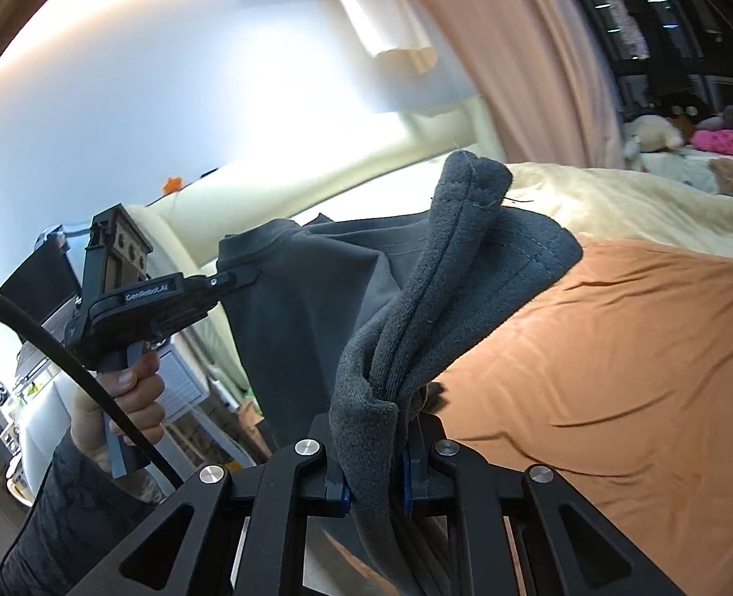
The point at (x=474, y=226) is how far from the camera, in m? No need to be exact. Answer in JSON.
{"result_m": 0.07}
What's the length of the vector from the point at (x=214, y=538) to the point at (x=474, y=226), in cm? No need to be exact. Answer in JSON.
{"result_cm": 9}
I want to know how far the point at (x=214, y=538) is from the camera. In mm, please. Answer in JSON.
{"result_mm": 50}
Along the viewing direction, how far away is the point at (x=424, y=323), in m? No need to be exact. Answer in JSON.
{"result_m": 0.08}
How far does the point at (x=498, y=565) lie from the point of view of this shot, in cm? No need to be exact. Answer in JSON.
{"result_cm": 4}
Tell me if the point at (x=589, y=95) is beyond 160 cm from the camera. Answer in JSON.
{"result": false}
